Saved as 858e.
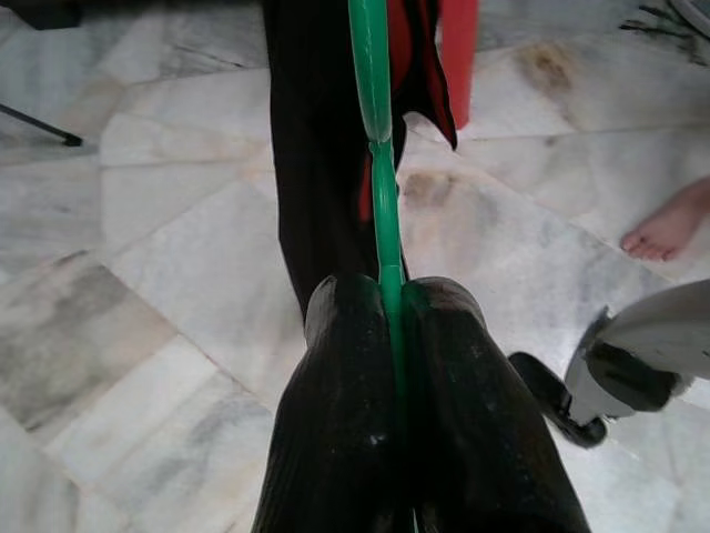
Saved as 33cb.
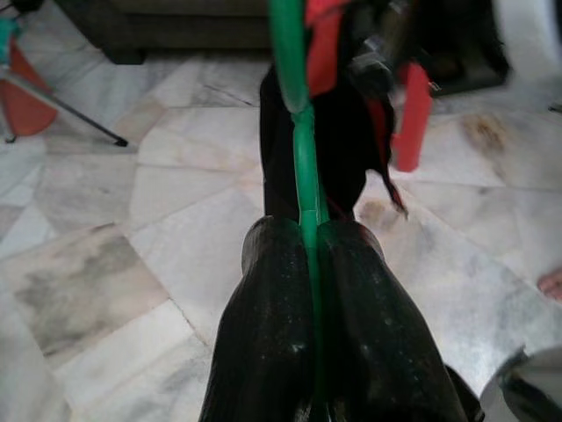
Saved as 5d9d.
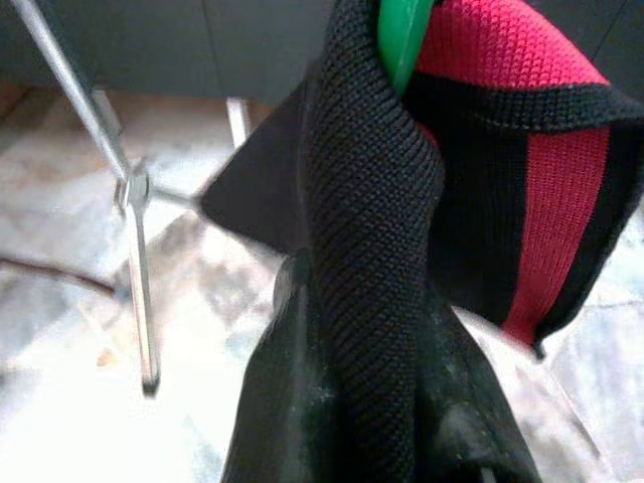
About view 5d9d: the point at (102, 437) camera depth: 72.1 cm
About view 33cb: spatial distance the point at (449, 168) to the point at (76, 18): 111.4 cm
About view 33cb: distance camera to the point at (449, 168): 95.3 cm
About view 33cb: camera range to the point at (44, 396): 75.7 cm
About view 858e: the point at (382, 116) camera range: 10.1 cm
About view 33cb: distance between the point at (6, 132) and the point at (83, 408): 78.9 cm
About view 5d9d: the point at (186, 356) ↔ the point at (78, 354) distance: 22.7 cm
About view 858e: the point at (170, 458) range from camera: 74.1 cm
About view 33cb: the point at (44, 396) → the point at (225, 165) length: 66.5 cm
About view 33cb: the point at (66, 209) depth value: 94.7 cm
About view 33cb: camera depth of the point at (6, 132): 100.9 cm
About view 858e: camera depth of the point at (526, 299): 80.2 cm
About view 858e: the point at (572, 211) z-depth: 86.3 cm
